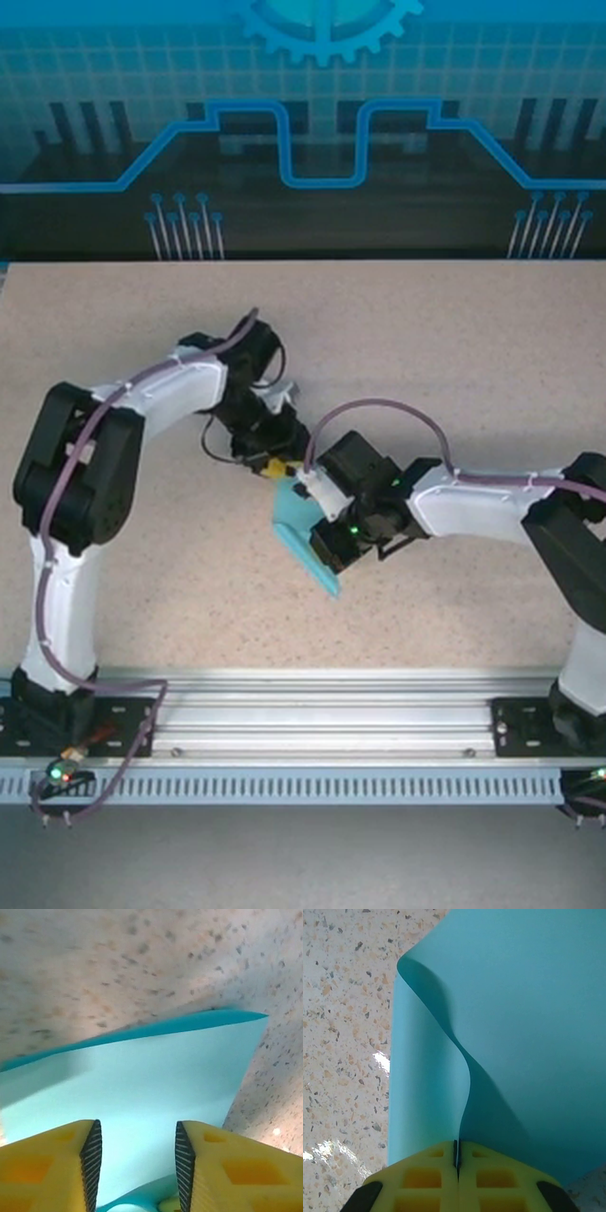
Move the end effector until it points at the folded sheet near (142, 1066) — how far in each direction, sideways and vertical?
right by 0.001 m, then up by 0.003 m
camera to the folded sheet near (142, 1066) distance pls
approximately 0.118 m
